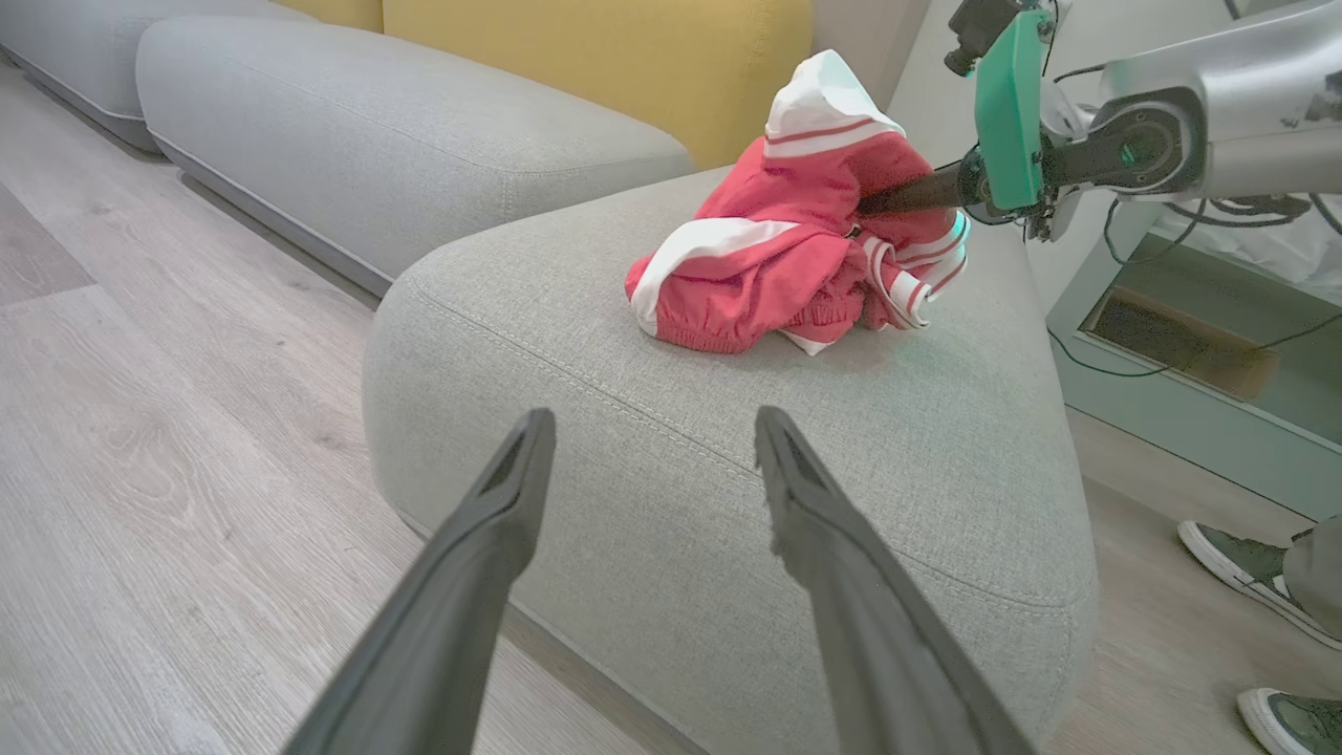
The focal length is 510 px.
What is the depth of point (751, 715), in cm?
32.1
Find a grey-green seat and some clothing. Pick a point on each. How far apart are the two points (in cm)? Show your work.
Grey-green seat: at (651, 357), depth ≈ 33.7 cm
Clothing: at (776, 263), depth ≈ 31.3 cm
Offset in the image plane ≈ 9.6 cm
Depth offset = 33.7 - 31.3 = 2.4 cm
Straight-line distance = √(offset in the image plane² + depth offset²) = √(9.6² + 2.4²) = 9.9 cm
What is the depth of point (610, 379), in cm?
32.8
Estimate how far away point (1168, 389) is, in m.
1.07
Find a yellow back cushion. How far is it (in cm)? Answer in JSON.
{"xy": [630, 64], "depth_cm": 107.1}
